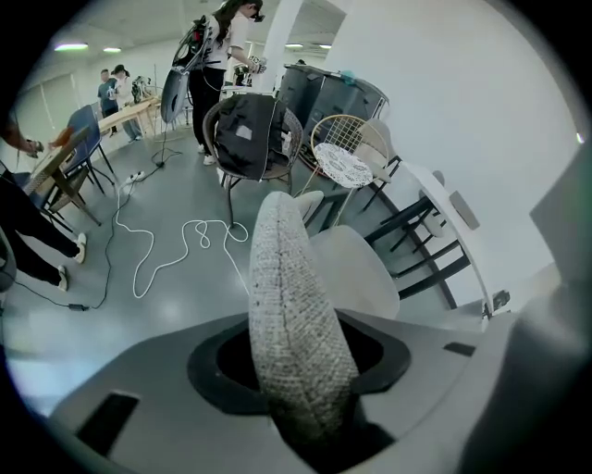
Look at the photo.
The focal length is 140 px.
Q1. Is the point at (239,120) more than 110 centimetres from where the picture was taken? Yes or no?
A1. No

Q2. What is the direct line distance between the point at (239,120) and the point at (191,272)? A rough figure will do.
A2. About 92 centimetres

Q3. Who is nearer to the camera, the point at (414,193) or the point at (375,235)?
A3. The point at (375,235)

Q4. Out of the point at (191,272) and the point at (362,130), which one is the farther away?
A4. The point at (362,130)

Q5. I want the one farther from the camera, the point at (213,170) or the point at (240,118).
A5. The point at (213,170)

